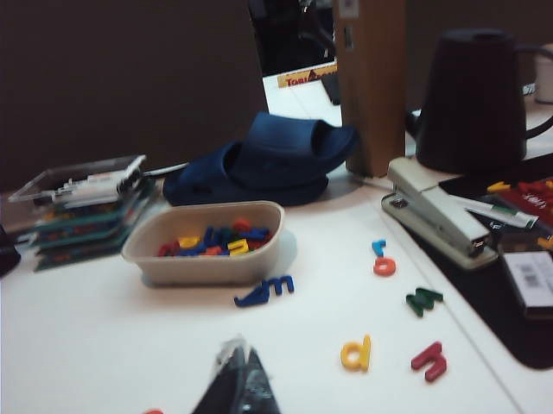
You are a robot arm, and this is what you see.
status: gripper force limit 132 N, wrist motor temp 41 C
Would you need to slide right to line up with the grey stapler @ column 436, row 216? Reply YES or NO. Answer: YES.
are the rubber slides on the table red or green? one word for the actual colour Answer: Blue
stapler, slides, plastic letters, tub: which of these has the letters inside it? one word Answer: Tub
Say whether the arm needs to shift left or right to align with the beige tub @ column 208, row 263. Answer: Left.
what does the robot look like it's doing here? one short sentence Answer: It seems to be picking up plastic letters and putting them in a tub.
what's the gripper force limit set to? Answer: 132 N
